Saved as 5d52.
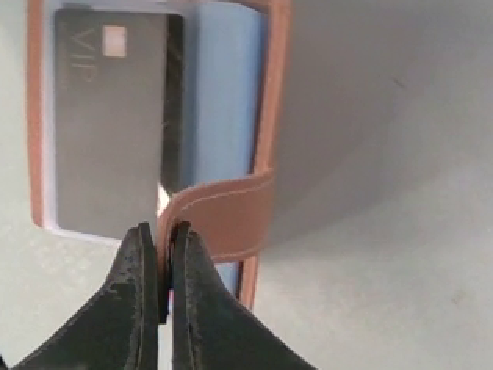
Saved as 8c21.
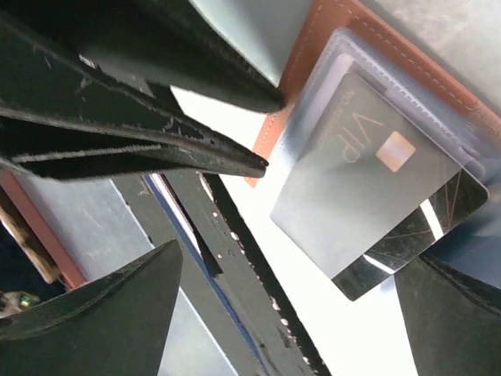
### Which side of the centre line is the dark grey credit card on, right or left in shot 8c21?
Right

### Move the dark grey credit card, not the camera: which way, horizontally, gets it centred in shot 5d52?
Right

